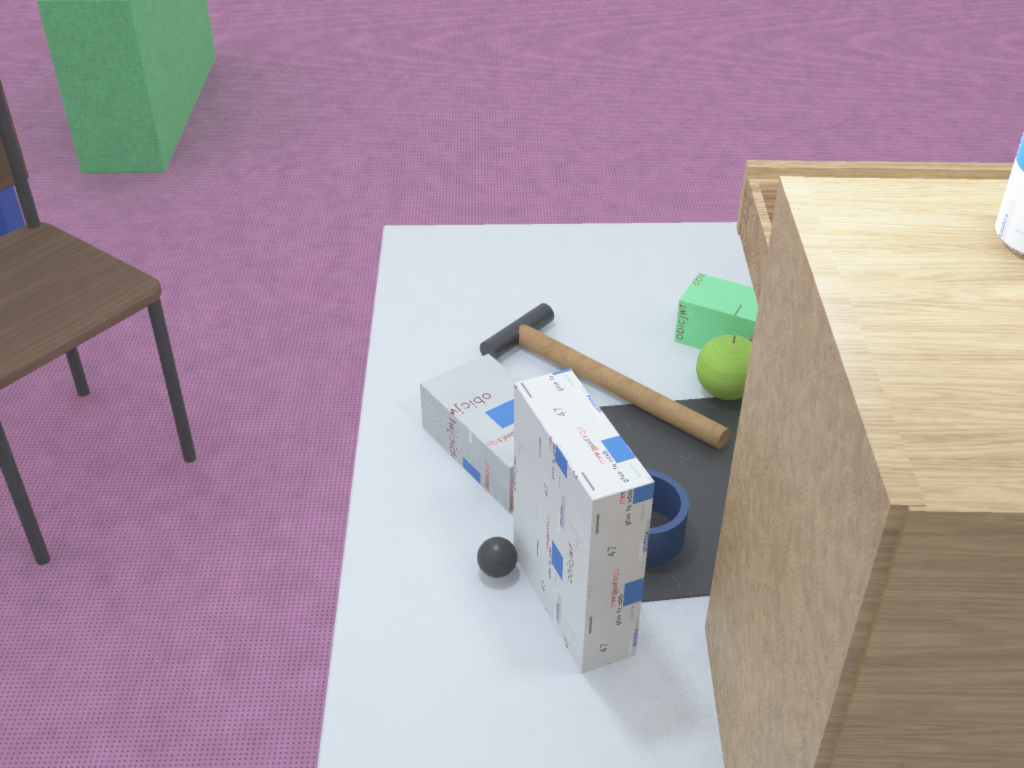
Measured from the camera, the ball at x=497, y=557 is 1.10 m away.
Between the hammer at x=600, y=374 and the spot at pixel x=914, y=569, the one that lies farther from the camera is the hammer at x=600, y=374.
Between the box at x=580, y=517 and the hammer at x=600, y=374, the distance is 0.42 m.
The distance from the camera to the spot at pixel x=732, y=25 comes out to 4.52 m.
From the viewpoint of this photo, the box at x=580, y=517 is 0.93 m away.
